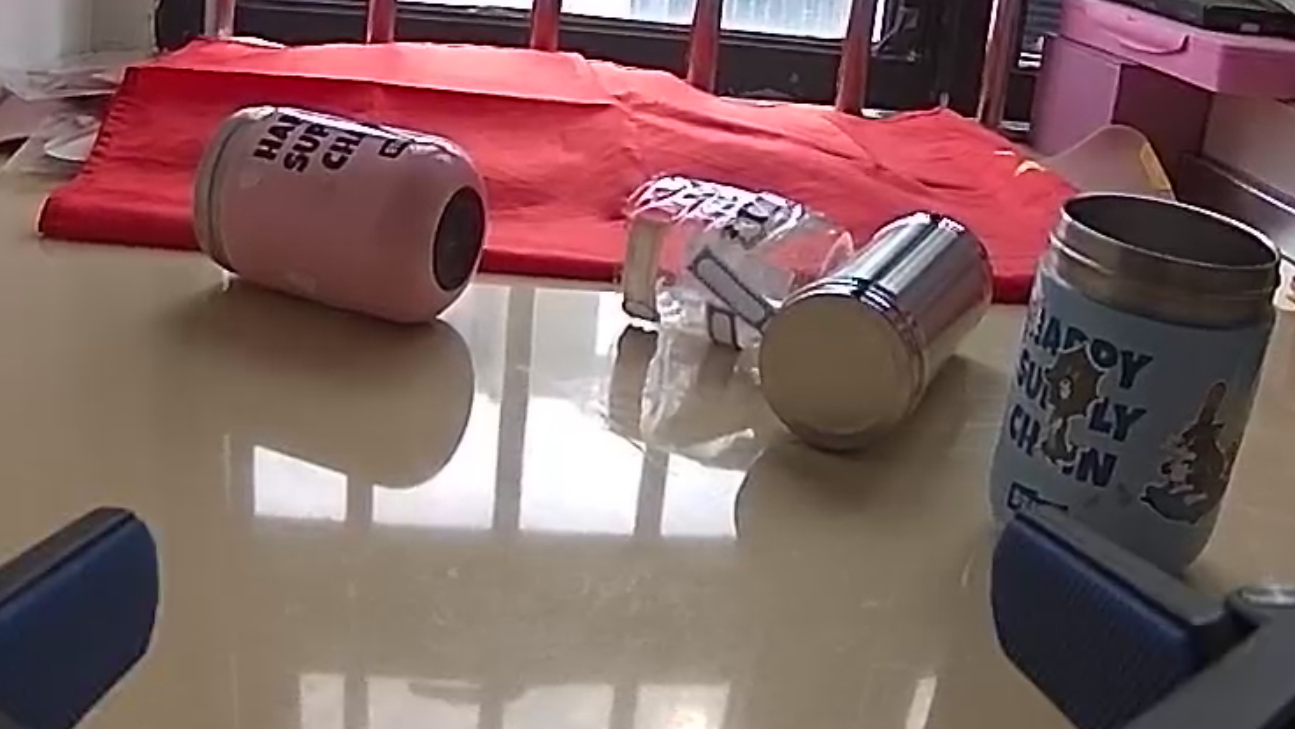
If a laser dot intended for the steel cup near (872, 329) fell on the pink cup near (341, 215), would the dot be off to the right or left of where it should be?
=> left
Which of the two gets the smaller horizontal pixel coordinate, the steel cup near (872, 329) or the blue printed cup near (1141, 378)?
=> the steel cup
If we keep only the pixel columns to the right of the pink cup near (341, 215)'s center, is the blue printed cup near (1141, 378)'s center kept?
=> yes
